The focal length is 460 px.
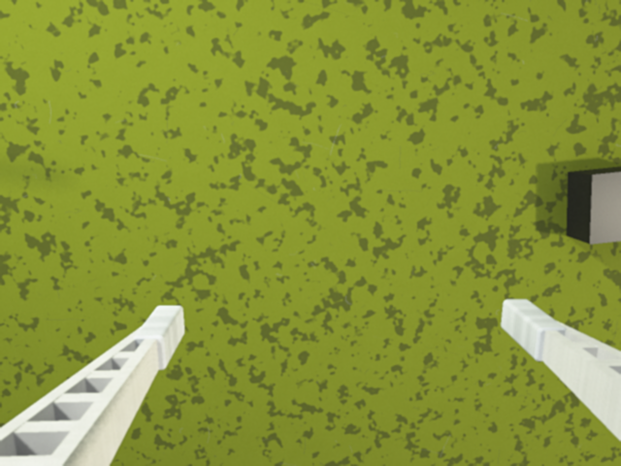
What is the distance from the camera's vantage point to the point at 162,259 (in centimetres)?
25.9

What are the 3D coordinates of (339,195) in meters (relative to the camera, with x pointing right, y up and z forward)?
(0.016, 0.021, 0.257)

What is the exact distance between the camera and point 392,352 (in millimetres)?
279

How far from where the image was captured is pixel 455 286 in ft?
0.89

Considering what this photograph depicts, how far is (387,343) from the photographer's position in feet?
0.91

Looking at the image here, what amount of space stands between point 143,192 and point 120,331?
0.274ft

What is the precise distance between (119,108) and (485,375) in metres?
0.27

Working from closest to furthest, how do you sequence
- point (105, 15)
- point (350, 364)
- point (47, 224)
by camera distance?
point (105, 15) → point (47, 224) → point (350, 364)

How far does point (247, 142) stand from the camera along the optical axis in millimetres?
249

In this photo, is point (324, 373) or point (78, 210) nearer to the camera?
point (78, 210)

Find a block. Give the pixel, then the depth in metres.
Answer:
(594, 205), 0.244 metres

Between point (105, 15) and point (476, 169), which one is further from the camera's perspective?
point (476, 169)

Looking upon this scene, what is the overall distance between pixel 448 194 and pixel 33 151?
229 mm

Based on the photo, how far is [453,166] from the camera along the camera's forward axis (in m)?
0.26

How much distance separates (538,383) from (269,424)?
0.564ft

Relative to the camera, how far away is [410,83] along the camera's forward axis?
24.7 cm

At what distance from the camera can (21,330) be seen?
0.865ft

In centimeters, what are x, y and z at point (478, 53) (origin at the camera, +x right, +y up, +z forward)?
(9.1, 9.7, 24.6)
